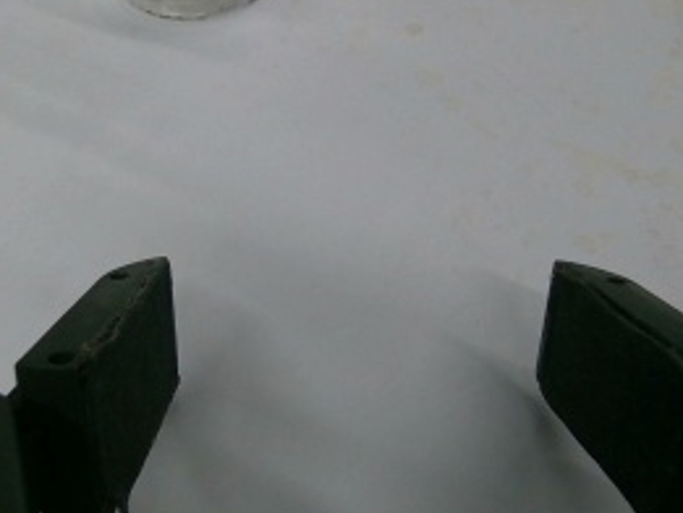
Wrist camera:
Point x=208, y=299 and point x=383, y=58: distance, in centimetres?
8.6 centimeters.
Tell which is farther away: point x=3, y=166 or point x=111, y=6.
Point x=111, y=6.
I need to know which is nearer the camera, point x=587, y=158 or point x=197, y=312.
Point x=197, y=312.
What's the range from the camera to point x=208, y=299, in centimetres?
11.7 centimeters.
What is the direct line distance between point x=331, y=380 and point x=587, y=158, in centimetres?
8.5 centimeters.
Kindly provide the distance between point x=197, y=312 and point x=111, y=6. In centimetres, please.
10.9 centimeters.
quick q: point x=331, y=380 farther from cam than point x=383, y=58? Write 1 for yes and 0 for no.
0
